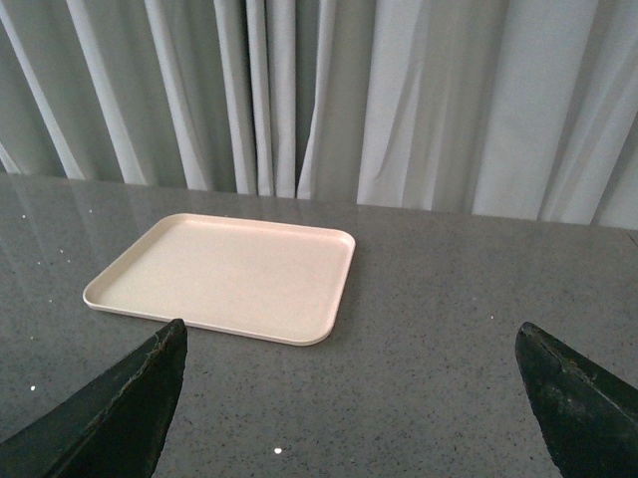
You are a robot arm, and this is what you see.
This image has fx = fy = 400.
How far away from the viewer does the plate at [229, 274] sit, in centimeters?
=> Estimated at 52.7 cm.
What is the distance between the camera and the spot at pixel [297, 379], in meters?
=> Depth: 0.381 m.
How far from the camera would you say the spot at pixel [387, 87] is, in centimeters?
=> The camera is 55.0 cm from the spot at pixel [387, 87].
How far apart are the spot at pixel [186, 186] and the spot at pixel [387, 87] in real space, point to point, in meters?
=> About 0.447 m, straight-line.
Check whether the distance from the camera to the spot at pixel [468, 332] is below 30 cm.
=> no
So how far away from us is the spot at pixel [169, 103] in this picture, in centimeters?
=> The spot at pixel [169, 103] sits about 67.2 cm away.
